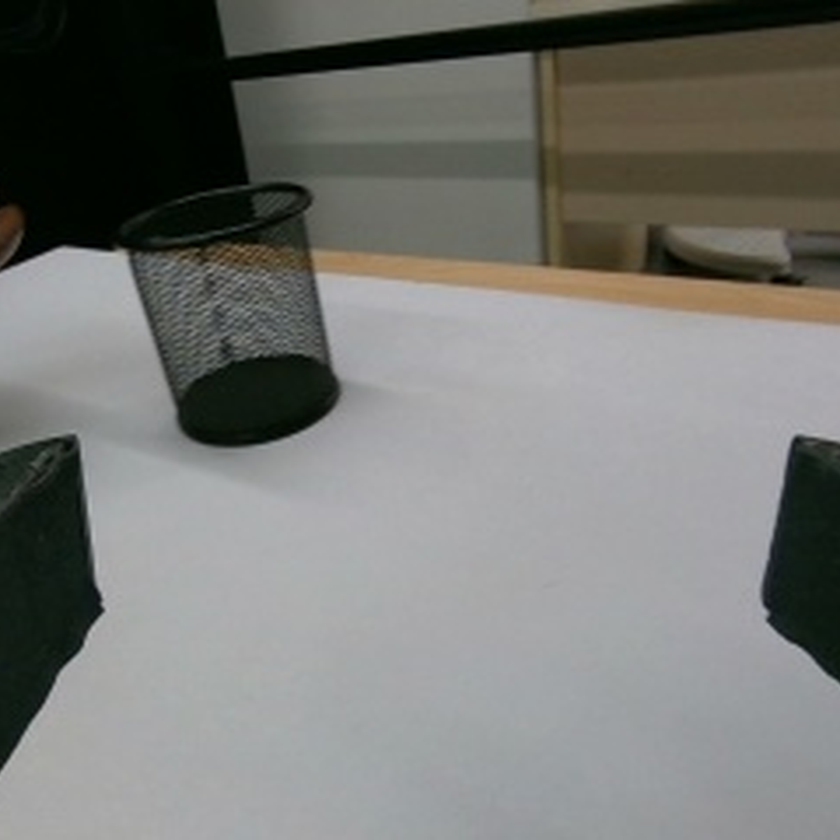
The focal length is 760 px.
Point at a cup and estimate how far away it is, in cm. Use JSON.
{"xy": [218, 243], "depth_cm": 30.2}
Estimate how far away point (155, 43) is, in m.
1.46
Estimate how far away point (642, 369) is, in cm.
35.1
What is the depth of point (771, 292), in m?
0.45
